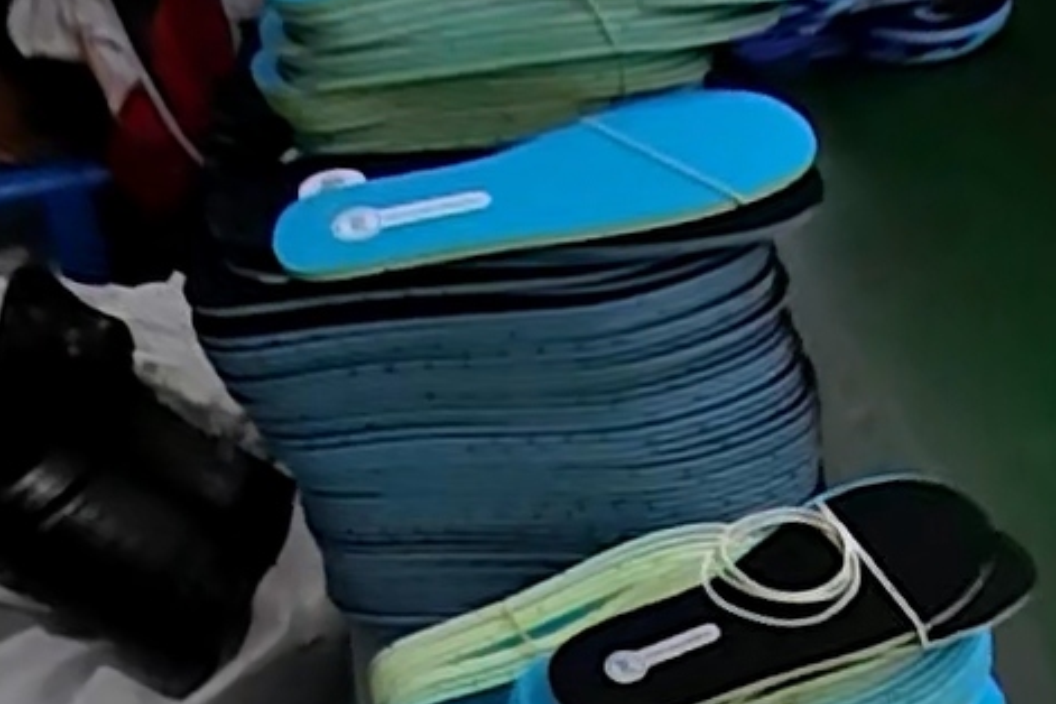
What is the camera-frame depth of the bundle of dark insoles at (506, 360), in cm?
59.2
